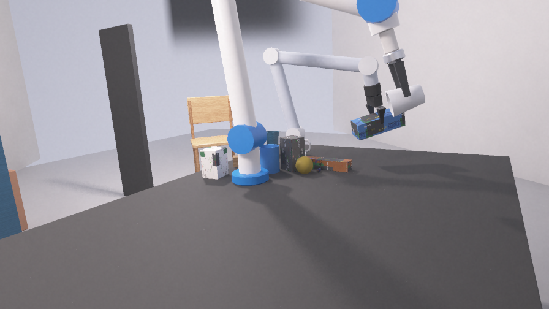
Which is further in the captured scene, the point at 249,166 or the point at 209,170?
the point at 209,170

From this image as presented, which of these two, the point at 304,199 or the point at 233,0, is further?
the point at 233,0

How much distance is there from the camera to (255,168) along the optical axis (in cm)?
118.0

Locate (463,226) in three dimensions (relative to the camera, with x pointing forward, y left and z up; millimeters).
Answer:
(768, -435, -166)

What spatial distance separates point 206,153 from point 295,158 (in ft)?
1.12

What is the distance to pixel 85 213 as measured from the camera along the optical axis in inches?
38.65

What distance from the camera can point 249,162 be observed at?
116.9 cm

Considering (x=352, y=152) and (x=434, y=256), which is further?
(x=352, y=152)

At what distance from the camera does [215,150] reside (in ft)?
4.08

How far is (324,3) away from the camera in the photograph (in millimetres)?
959

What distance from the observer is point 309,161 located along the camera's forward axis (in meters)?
1.25

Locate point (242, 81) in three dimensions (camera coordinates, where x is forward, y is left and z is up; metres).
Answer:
(1.125, 0.108, 0.244)

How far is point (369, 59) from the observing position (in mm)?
1233

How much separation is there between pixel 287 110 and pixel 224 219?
0.70m

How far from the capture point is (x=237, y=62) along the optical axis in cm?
111.2

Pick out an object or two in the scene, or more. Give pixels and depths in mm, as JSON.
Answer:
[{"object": "ball", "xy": [304, 165], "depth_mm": 1238}, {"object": "mug", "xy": [270, 157], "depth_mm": 1286}, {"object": "box", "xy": [331, 164], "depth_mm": 1290}]

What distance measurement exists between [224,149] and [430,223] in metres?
0.78

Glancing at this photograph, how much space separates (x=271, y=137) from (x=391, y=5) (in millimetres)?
855
